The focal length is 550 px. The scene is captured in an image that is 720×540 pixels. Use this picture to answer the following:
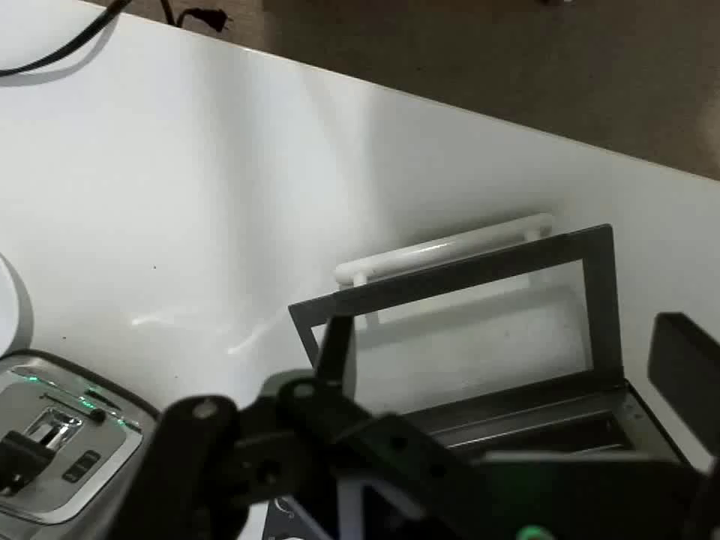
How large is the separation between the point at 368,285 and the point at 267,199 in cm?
12.7

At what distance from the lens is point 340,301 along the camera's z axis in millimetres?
473

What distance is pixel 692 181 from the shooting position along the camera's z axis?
48.2 centimetres

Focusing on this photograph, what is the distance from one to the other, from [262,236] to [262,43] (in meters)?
0.804

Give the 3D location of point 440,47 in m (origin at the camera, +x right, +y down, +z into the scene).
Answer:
(0.171, -0.469, 1.152)

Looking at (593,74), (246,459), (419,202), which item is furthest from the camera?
(593,74)

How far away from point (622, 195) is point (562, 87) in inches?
30.07

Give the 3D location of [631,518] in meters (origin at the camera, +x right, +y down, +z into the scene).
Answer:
(0.041, 0.038, 0.081)

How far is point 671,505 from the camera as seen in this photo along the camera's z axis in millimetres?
82

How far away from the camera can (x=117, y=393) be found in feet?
1.902

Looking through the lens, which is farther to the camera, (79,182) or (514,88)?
(514,88)

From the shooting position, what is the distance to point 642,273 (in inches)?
20.13

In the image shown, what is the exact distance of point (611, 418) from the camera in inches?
19.32

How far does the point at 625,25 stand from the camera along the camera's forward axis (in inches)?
43.68

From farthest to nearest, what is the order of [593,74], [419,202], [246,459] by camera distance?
[593,74]
[419,202]
[246,459]

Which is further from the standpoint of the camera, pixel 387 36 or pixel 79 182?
pixel 387 36

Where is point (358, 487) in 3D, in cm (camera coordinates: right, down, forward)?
(0.0, 3.7, 9.3)

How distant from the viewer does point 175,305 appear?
1.805ft

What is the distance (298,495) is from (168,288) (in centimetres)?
46.2

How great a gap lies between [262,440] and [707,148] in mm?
1343

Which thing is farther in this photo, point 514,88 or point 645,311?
point 514,88

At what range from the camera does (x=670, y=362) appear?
14.4cm

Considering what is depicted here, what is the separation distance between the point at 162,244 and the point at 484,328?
0.318 m
